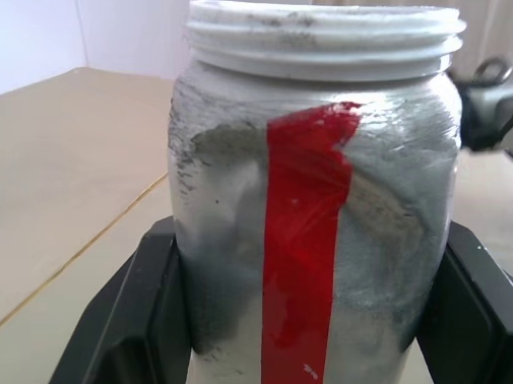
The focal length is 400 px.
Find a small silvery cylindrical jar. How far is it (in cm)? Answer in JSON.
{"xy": [315, 116], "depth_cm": 5.6}
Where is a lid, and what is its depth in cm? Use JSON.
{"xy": [322, 43], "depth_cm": 5.4}
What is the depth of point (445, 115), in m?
0.061
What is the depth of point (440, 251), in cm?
6.8
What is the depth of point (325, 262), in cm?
6.1
